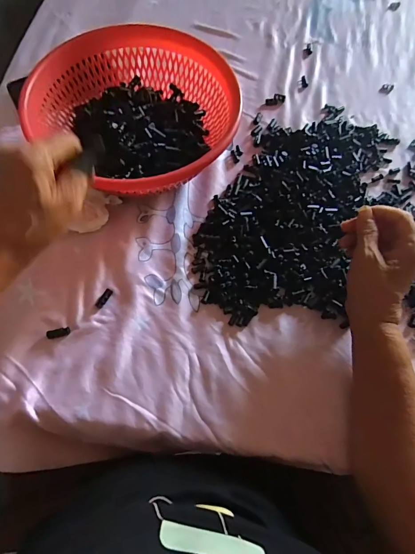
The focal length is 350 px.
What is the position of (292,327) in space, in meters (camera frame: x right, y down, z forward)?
(0.100, 0.060, 0.418)

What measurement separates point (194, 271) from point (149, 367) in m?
0.127

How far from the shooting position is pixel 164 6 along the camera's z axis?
0.623 m

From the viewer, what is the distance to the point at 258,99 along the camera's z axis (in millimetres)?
550

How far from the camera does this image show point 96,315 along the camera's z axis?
0.417m

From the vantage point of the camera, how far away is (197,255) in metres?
0.450

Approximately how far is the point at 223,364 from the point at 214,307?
0.068m

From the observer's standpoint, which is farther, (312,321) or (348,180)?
(348,180)

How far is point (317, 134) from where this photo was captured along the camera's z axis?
0.504 metres

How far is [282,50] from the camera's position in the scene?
595mm

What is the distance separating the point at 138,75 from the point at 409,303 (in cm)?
47.8

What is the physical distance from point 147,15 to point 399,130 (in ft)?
1.530

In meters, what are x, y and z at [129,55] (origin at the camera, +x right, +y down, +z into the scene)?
(-0.109, -0.311, 0.496)

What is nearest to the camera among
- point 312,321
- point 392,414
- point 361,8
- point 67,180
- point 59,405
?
point 67,180

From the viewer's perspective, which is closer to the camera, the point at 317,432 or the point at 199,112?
the point at 317,432

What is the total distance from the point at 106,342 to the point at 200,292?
0.404 feet

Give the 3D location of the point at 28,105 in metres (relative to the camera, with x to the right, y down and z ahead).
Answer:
(-0.214, -0.204, 0.422)

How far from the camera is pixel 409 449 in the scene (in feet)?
1.056

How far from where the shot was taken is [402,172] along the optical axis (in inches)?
19.76

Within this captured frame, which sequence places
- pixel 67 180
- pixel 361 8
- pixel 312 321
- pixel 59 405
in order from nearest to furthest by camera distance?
pixel 67 180 → pixel 59 405 → pixel 312 321 → pixel 361 8

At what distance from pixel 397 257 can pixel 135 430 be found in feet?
1.060

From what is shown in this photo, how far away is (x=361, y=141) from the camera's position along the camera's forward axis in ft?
1.677

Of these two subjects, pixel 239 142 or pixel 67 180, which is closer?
pixel 67 180
